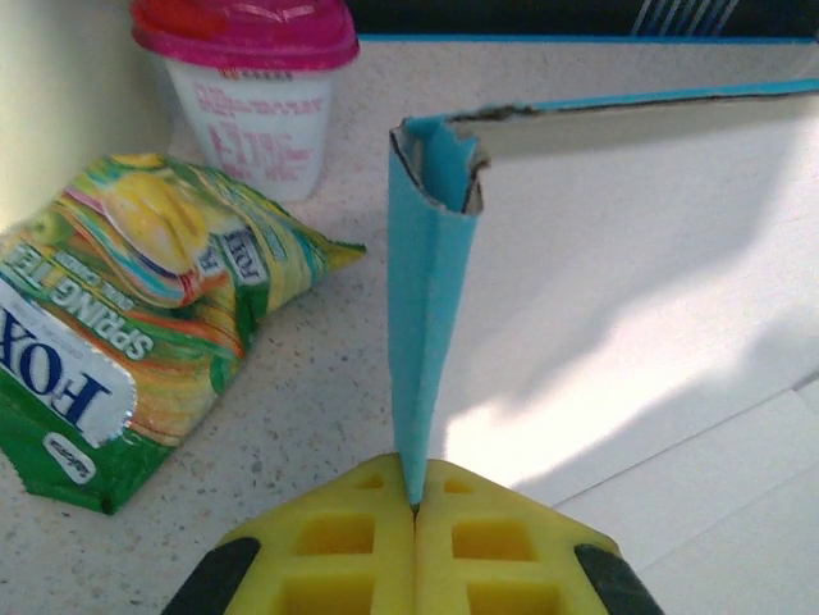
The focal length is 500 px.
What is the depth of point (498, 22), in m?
0.48
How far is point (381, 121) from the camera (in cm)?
35.8
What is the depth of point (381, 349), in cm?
24.4
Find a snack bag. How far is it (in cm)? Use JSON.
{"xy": [141, 282], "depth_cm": 20.4}
